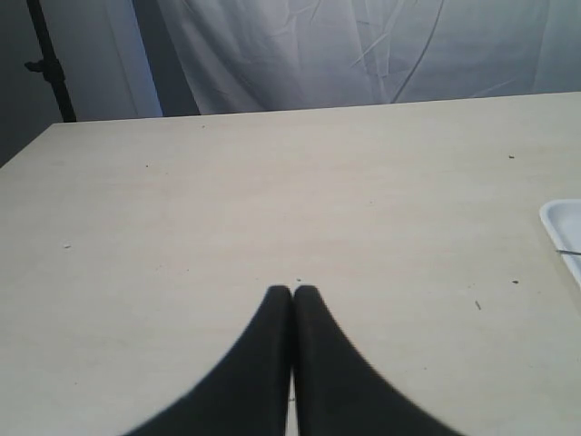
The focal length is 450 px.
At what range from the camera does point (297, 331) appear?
9.2 centimetres

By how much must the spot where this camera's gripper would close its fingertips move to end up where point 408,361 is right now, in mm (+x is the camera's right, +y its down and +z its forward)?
(78, 78, 181)

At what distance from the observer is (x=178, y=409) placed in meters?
0.064

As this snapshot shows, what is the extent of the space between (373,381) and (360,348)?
0.252m

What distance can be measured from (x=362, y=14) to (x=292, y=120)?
238mm

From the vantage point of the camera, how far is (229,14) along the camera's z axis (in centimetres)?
80.4

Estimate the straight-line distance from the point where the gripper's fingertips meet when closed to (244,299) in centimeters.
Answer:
24.9

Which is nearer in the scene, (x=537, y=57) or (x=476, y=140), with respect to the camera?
(x=476, y=140)

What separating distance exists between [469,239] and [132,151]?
437 mm

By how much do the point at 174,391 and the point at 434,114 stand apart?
0.493 m

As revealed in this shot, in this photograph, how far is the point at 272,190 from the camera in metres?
0.496

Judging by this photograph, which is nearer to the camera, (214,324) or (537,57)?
(214,324)

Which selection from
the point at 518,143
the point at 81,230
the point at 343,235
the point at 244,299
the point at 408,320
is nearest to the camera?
the point at 408,320

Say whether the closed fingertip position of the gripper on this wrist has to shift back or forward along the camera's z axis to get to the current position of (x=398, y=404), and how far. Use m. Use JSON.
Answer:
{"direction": "back", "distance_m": 0.053}

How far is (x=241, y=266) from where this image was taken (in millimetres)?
393

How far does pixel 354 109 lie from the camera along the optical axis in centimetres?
66.7

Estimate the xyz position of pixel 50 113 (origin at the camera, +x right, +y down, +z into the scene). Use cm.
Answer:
(-48.9, -17.1, 92.4)

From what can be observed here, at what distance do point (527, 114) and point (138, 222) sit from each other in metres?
0.512

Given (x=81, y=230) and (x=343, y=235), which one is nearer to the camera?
(x=343, y=235)

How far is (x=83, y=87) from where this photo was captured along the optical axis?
102.4 centimetres

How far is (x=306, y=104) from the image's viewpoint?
2.801 ft

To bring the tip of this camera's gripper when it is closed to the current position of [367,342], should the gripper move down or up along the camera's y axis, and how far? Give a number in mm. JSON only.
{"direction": "down", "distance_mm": 70}

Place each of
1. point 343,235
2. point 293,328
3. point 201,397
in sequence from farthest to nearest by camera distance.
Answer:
point 343,235 → point 293,328 → point 201,397

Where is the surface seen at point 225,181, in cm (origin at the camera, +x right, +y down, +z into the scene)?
(-7.4, -1.9, 52.0)

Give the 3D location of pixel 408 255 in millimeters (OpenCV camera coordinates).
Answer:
(104, 50, 388)

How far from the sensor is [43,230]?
46.6cm

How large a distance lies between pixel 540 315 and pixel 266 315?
299mm
